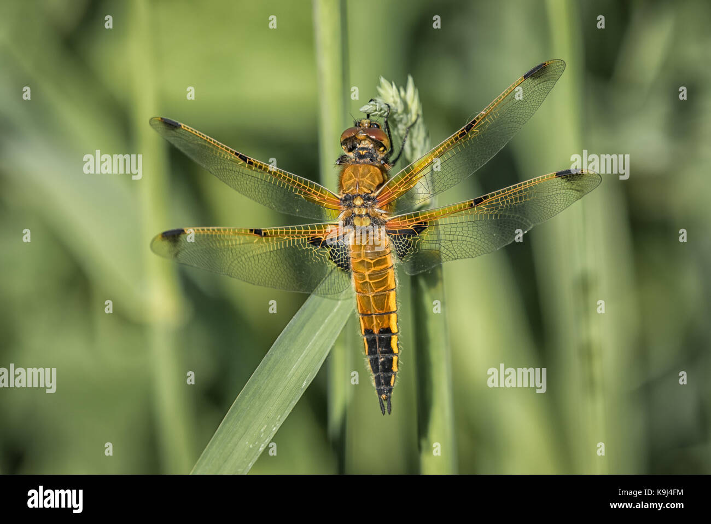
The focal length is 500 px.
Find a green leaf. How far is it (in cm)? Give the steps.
Position in the image: (274, 387)
Edges: (213, 473), (337, 300)
Size in the image = √((337 − 213)² + (473 − 300)²) = 213 px
True size ≈ 3.1 cm
Depth = focal length × true size ÷ size in the image = 500 × 3.1 ÷ 213 = 7.3 cm
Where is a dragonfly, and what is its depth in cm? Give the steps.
Position in the image: (374, 213)
Edges: (157, 252), (594, 173)
Size in the image = √((594 − 157)² + (252 − 173)²) = 444 px
True size ≈ 7.4 cm
Depth = focal length × true size ÷ size in the image = 500 × 7.4 ÷ 444 = 8.3 cm
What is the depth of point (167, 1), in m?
0.106
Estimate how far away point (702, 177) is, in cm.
9.9
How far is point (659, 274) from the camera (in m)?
0.099
